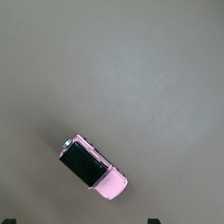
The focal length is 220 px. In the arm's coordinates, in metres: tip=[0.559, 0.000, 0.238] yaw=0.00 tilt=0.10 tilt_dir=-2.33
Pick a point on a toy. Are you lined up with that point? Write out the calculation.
Toy: at (93, 166)
Where the gripper would land: (98, 157)
Error right in the image: about -0.008 m
Error up in the image: about -0.012 m
Image right, in the arm's axes = (cos(yaw), sin(yaw)) = (cos(0.00), sin(0.00)) = (1.000, 0.000)
Image up, in the arm's axes = (-sin(yaw), cos(yaw)) = (0.000, 1.000)
Move = error right * image right + error up * image up = -0.008 * (1.000, 0.000) + (-0.012) * (0.000, 1.000) = (-0.008, -0.012) m
New position = tip + move = (0.559, 0.000) + (-0.008, -0.012) = (0.551, -0.012) m
Distance to move = sqrt((-0.008)^2 + (-0.012)^2) = 0.014 m
Lined up (within 0.02 m)? 0.014 < 0.02, so yes
